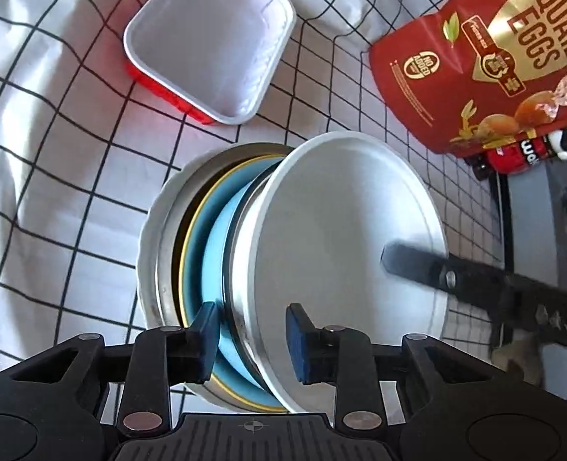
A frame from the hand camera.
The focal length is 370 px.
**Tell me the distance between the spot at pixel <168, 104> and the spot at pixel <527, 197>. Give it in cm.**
~61.3cm.

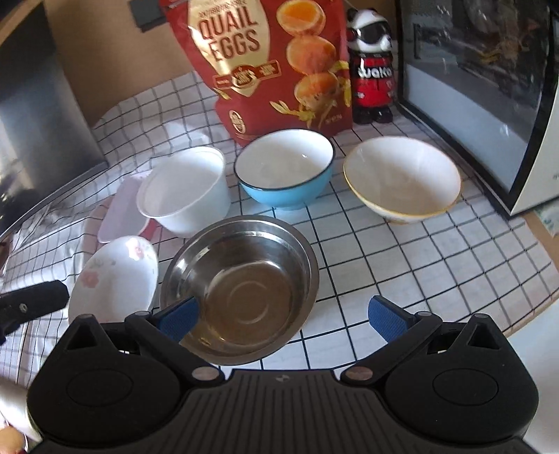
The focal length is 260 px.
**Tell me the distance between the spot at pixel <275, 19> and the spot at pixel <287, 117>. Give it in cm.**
~17.7cm.

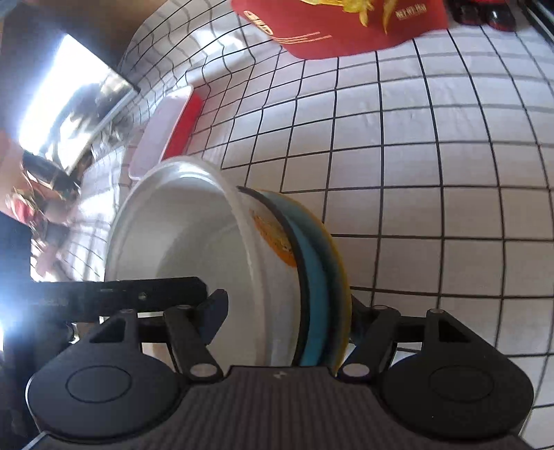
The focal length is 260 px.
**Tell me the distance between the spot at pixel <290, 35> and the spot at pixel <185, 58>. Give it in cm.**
~26.1cm.

